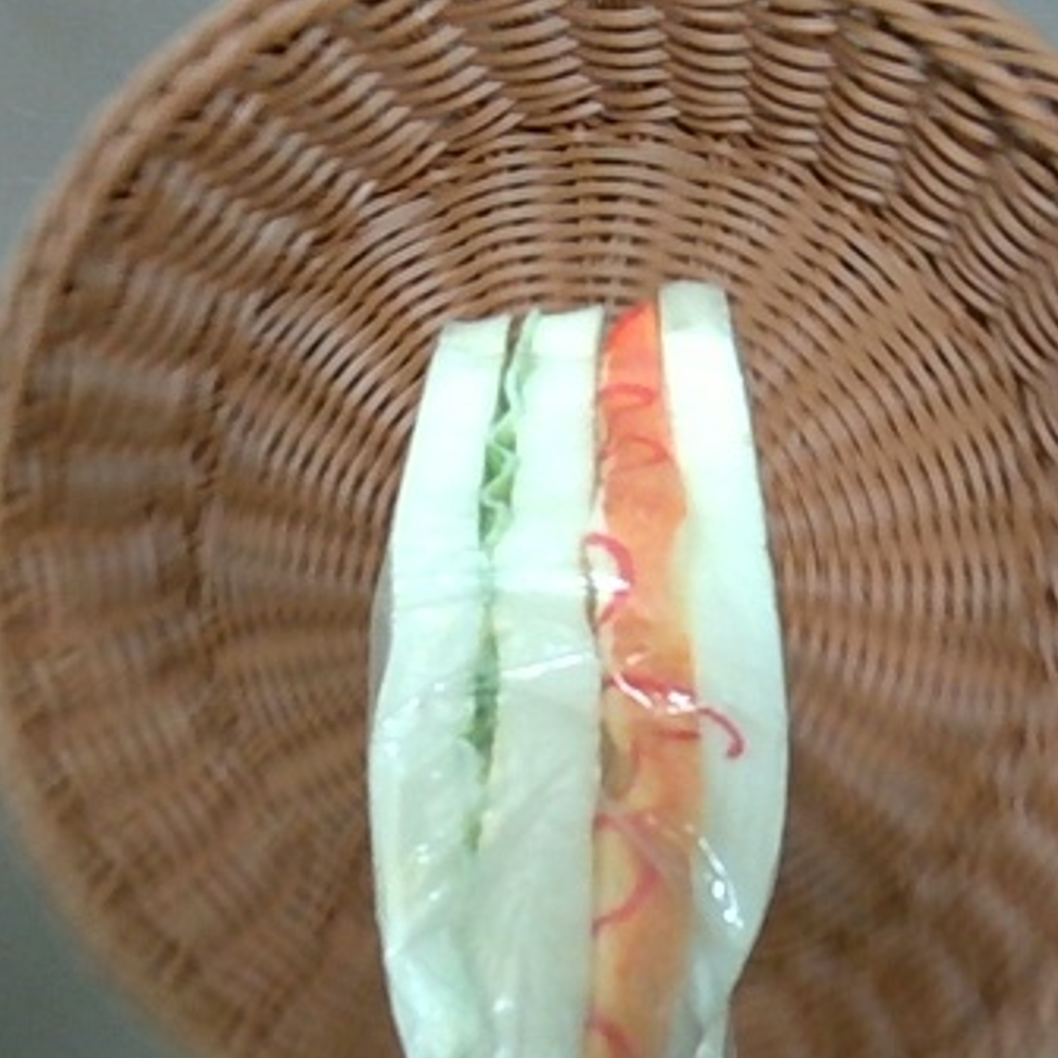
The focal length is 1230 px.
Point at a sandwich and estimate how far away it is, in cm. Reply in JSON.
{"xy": [565, 791], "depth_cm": 13.9}
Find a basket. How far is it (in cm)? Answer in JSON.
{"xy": [971, 354], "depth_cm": 29.1}
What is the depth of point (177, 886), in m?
0.299
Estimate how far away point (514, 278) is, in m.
0.297
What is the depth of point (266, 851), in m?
0.314
